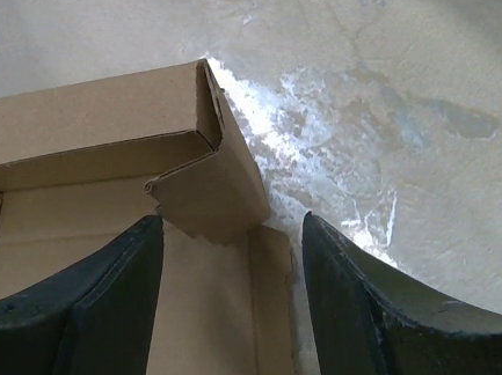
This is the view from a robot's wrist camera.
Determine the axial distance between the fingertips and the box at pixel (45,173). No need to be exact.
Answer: 5 cm
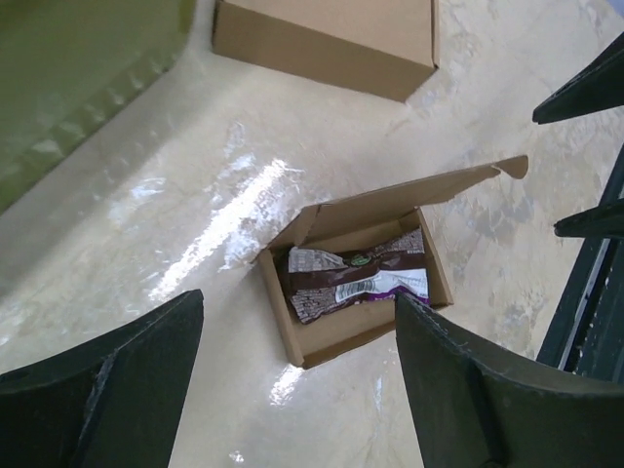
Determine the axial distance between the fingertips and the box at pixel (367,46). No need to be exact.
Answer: 23 cm
